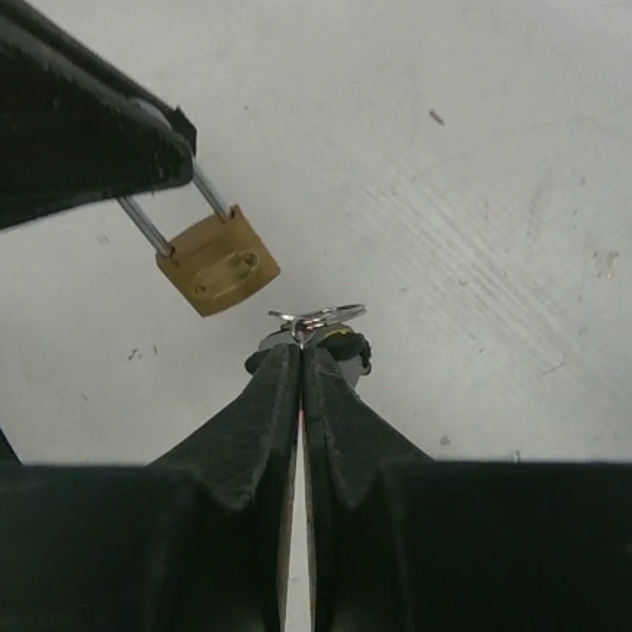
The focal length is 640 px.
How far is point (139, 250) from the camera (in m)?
0.42
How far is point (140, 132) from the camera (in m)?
0.16
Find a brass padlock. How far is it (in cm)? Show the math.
Location: (215, 260)
Endpoints: (158, 266), (240, 210)
Apparent size = √((240 − 158)² + (266 − 210)²) = 99 px
Real size ≈ 3.1 cm
Distance from the camera = focal length × real size / apparent size = 640 × 3.1 / 99 = 20.0 cm
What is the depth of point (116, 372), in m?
0.41
